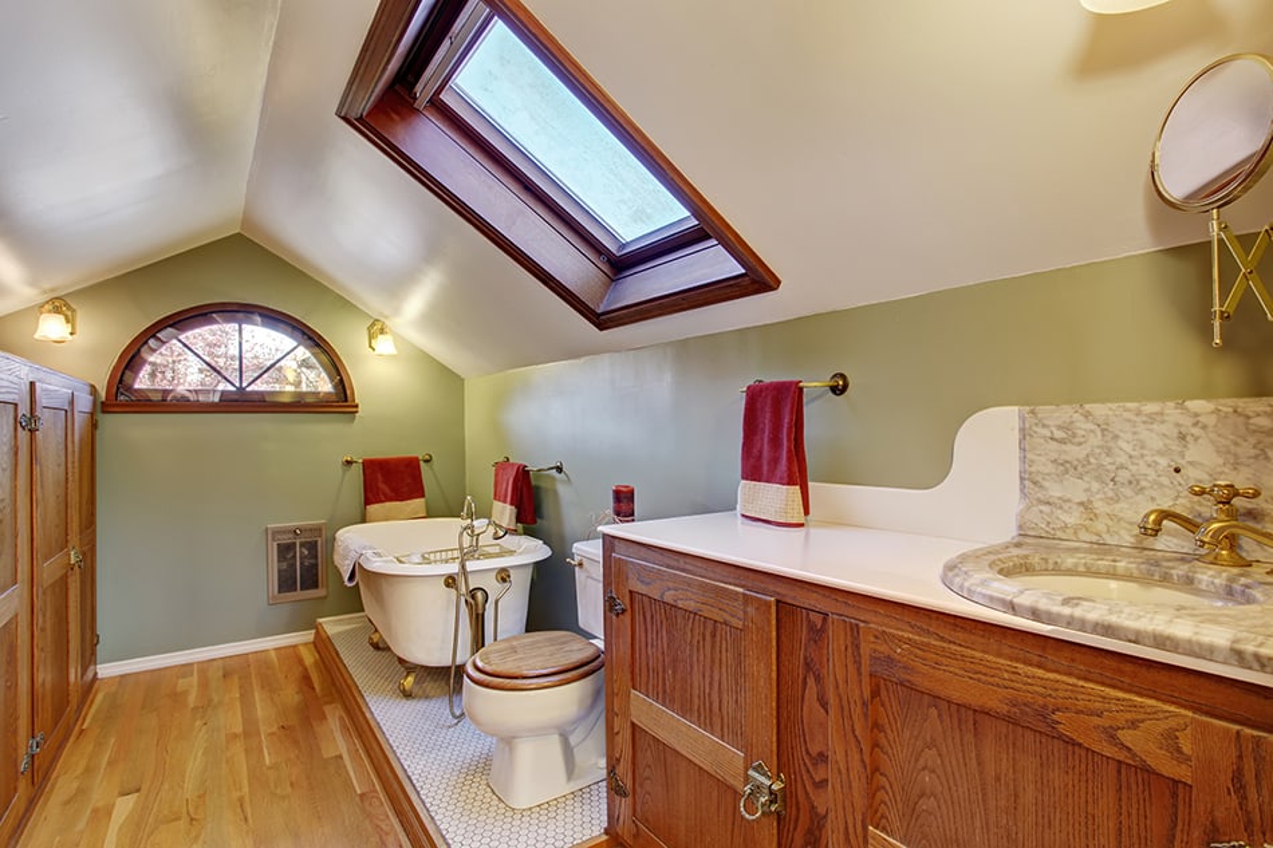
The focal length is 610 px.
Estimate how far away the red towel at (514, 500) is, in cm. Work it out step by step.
Endpoints: (514, 461), (514, 531)
Actual span ≈ 35.7 cm
Span in pixels = 531 - 461 = 70 px
Distance from the camera = focal length × actual span / span in pixels = 610 × 35.7 / 70 = 311.1 cm
